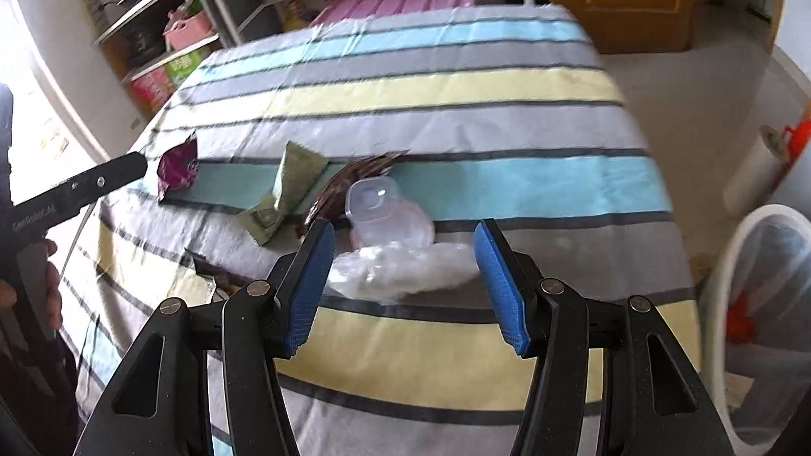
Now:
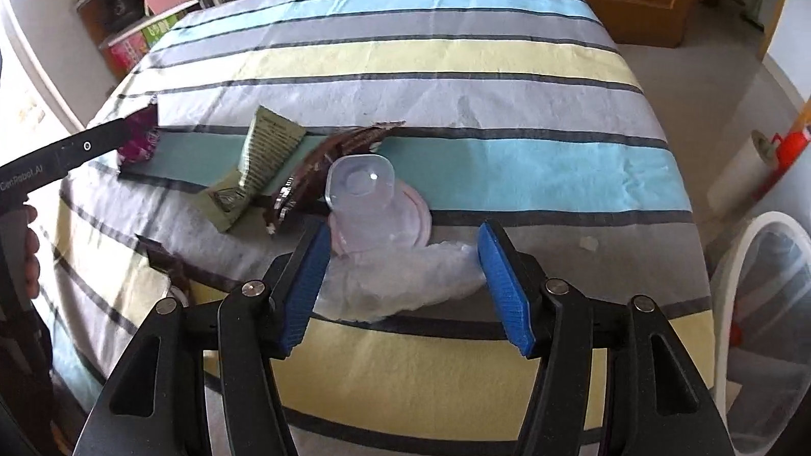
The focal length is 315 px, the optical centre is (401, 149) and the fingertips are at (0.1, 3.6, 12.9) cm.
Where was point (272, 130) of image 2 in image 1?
[300, 161]
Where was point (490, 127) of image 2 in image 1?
[482, 150]
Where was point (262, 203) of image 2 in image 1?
[294, 220]
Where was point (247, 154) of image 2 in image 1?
[280, 181]
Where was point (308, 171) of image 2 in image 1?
[331, 192]
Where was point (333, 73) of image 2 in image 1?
[349, 110]
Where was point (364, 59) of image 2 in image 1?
[376, 96]
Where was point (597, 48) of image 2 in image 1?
[584, 68]
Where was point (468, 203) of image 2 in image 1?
[463, 214]
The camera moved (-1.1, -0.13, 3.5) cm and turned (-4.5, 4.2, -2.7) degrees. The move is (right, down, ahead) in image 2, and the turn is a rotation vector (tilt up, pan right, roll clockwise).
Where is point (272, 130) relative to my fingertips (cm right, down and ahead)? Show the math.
In image 1: (300, 161)
Lens distortion: small
With the camera's turn undone = (300, 161) rotated by (4.5, -4.2, 2.7) degrees = (274, 131)
Parallax in x = 274 − 272 = 2 px, too small to triangulate
Depth by eye ≈ 17.3 cm
Right of the camera ≈ -7.6 cm
Down from the camera ≈ -1.1 cm
From the fingertips = (right, down, depth) − fingertips = (-7.6, -1.1, 17.3) − (0.1, 3.6, 12.9) = (-7.7, -4.7, 4.4) cm
Between the fingers? no
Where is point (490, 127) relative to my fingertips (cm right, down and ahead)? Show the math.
In image 1: (482, 150)
Lens distortion: small
With the camera's turn undone = (482, 150) rotated by (4.5, -4.2, 2.7) degrees = (458, 129)
Parallax in x = 458 − 490 = -32 px
Pixels from centre = 458 − 401 = 57 px
Depth = (focal length × move right − pixels from centre × move ahead) ÷ parallax = (315 × (-1.1) − 57 × 3.5) ÷ (-32) = (-346.5 − 199.5) ÷ (-32) = -546 ÷ (-32) = 17.1 cm
Right of the camera ≈ 5.0 cm
Down from the camera ≈ -1.2 cm
From the fingertips = (right, down, depth) − fingertips = (5.0, -1.2, 17.1) − (0.1, 3.6, 12.9) = (4.9, -4.8, 4.2) cm
Between the fingers? no
